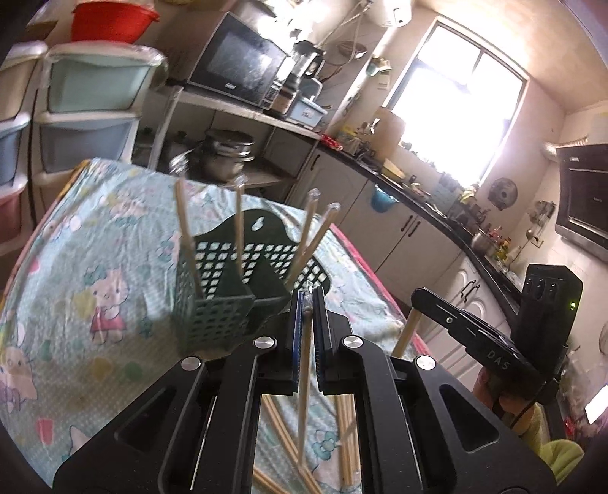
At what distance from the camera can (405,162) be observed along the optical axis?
6.003ft

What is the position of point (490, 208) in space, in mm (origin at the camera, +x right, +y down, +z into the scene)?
(1659, -306, 1576)

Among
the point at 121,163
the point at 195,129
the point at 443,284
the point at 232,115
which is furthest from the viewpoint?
the point at 443,284

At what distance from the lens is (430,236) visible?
1.411 meters

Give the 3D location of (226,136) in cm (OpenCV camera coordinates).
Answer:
(-33.9, -46.5, 92.2)

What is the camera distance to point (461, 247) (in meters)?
1.340

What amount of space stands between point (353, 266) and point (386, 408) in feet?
1.939

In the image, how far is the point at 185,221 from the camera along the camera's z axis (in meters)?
0.190

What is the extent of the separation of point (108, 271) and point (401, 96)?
7.861ft

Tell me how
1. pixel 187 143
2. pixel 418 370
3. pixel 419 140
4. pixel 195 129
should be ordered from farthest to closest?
pixel 419 140
pixel 195 129
pixel 187 143
pixel 418 370

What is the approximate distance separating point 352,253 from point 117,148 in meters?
0.778

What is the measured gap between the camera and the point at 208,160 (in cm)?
90.1

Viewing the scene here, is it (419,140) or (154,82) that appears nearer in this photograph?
(154,82)

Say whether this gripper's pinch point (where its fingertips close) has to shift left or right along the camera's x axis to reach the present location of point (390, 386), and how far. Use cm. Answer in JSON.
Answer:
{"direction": "right", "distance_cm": 2.5}

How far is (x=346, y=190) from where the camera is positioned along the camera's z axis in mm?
1557

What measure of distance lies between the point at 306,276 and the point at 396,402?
0.275m

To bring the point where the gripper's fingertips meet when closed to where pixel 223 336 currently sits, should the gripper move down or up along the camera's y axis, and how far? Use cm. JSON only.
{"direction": "down", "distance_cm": 7.5}

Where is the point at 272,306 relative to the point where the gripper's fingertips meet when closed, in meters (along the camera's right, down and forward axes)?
(-0.034, 0.036, 0.124)

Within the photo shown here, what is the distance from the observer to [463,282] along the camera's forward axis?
1126 mm

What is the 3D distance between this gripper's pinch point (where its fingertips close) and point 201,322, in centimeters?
13.3

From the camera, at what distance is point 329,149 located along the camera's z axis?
59.67 inches

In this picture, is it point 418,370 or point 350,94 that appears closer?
point 418,370

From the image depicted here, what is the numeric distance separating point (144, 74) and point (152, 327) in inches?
24.63

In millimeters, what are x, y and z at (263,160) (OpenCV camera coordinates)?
(-293, -598, 1625)

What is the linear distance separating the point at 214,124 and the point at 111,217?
102.0 cm

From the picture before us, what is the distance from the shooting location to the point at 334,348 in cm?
7.7

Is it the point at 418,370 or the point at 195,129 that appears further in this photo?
the point at 195,129
